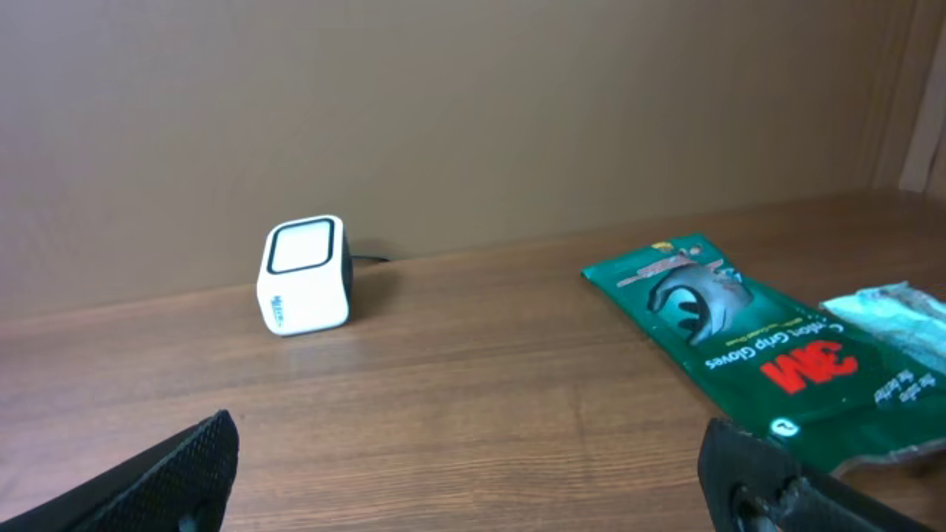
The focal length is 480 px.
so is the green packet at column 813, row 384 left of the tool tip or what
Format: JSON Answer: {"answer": false}
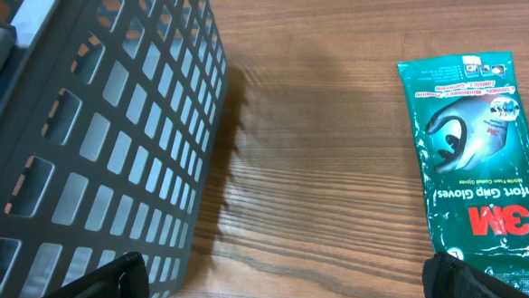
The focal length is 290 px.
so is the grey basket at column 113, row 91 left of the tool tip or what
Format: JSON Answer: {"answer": true}
